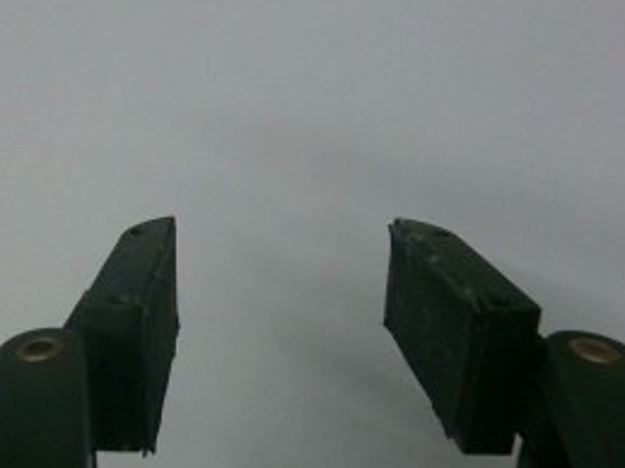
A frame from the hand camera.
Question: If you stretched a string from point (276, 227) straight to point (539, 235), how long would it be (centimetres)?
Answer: approximately 7.4 centimetres

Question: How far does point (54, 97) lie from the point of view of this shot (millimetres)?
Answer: approximately 200 millimetres

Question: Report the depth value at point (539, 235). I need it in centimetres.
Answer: approximately 15.4 centimetres

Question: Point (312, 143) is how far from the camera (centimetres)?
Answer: approximately 17.5 centimetres

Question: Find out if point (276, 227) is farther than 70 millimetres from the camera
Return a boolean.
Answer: true

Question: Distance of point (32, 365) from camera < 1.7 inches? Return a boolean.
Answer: false

